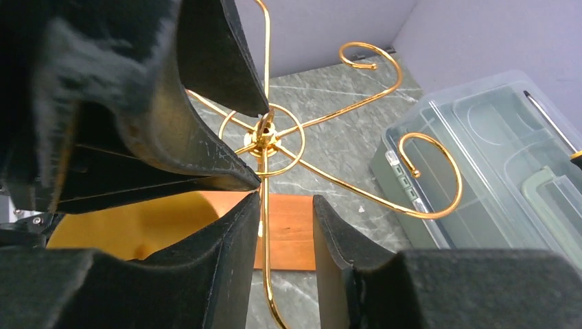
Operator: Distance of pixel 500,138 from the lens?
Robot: 36.7cm.
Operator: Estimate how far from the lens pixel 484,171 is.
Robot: 34.7cm.
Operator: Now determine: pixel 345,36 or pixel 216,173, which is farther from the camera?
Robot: Pixel 345,36.
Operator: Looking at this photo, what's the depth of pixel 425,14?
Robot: 63.3cm.
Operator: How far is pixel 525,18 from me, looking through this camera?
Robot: 45.8cm.
